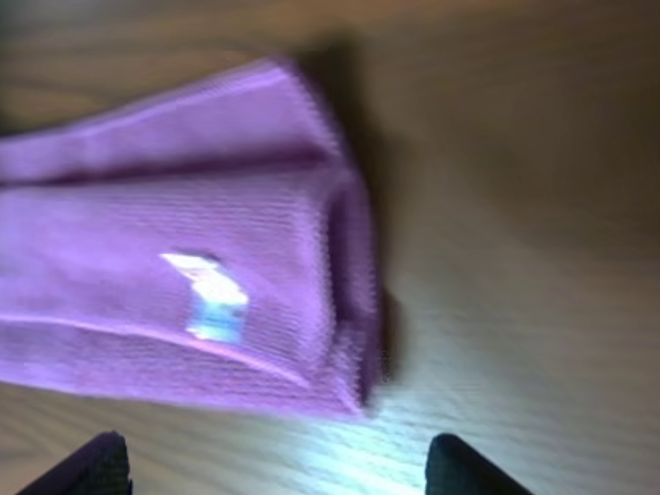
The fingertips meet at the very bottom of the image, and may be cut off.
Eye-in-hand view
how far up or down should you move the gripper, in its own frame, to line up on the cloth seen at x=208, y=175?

Go 29 millimeters up.

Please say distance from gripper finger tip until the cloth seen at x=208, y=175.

I'd put it at 119 millimeters.

